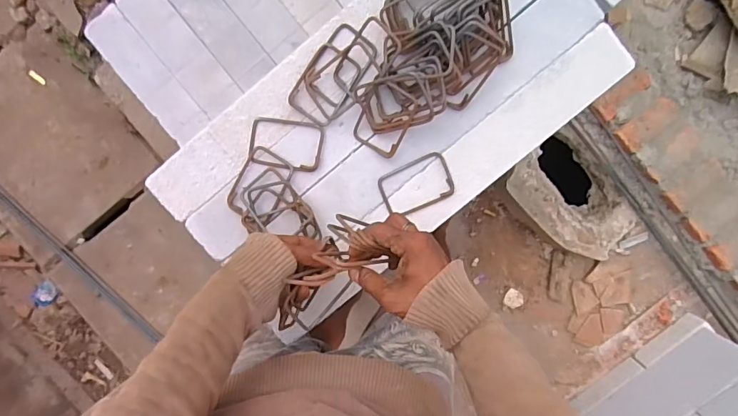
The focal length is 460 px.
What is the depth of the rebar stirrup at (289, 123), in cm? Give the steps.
Edge pixels: (249, 140), (322, 149)
Actual span ≈ 9.6 cm
Span in the image = √((322 - 249)² + (149 - 140)²) = 74 px
Depth = focal length × actual span / span in the image = 460 × 9.6 / 74 = 59.7 cm
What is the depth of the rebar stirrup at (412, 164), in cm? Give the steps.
Edge pixels: (382, 199), (449, 170)
Actual span ≈ 9.9 cm
Span in the image = √((449 - 382)² + (199 - 170)²) = 73 px
Depth = focal length × actual span / span in the image = 460 × 9.9 / 73 = 62.4 cm
